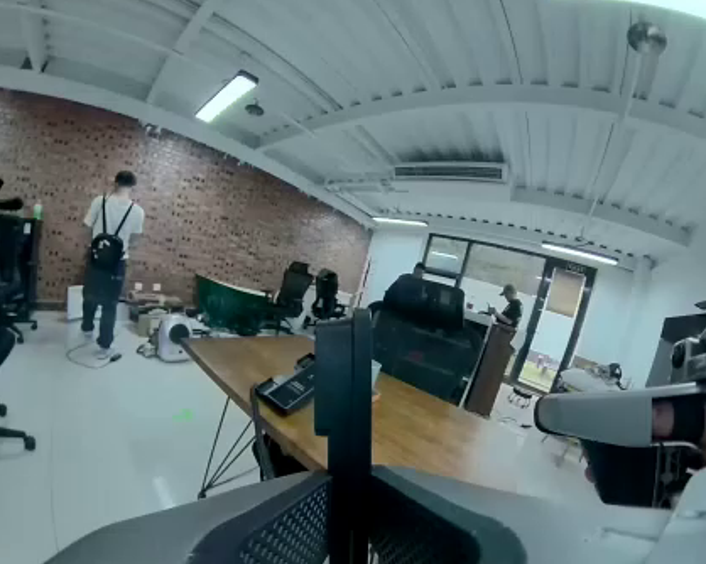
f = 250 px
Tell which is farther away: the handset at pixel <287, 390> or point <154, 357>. That's point <154, 357>.
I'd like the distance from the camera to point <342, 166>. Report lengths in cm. Estimated at 375.4 centimetres.
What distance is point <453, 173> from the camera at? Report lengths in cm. It's 268.6 centimetres away.
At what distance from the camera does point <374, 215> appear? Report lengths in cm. Close to 507.8 centimetres.
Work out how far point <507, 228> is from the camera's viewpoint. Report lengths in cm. I'd estimate 394.1 centimetres.
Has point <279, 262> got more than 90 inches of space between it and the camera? yes
